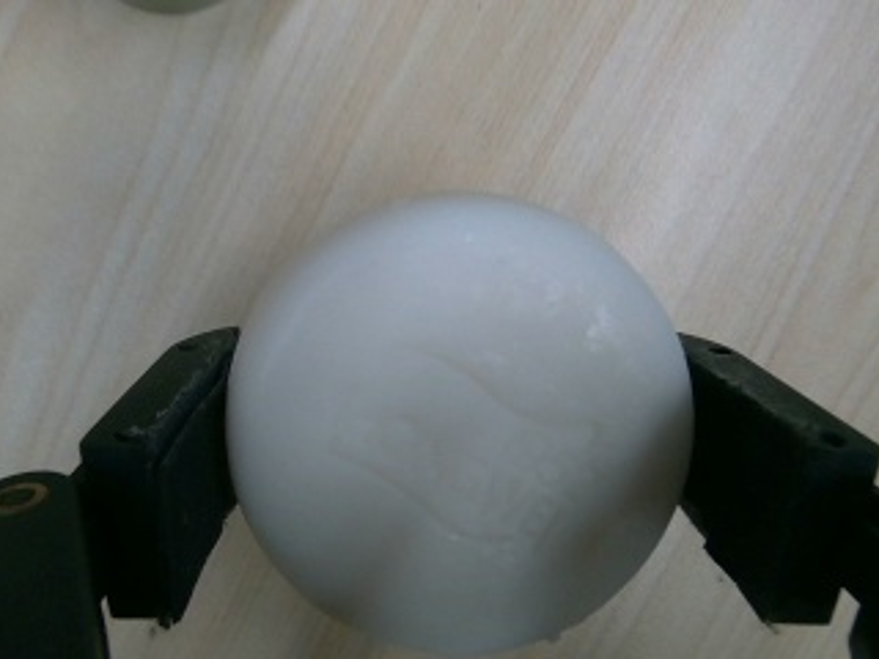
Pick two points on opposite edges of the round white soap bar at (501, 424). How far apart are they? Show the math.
Physical size ~ 6.1 cm
Opposite edges: (229, 424), (690, 424)
Size in the image = 690 - 229 = 461 px
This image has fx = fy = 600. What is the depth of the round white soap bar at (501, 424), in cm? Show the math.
Depth = focal length * physical size / size in the image = 600 * 6.1 / 461 = 7.9 cm
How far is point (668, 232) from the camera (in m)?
0.135
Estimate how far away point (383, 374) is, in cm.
7.4
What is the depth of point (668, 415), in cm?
7.8
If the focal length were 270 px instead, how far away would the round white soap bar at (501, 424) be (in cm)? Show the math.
Depth = focal length * physical size / size in the image = 270 * 6.1 / 461 = 3.6 cm
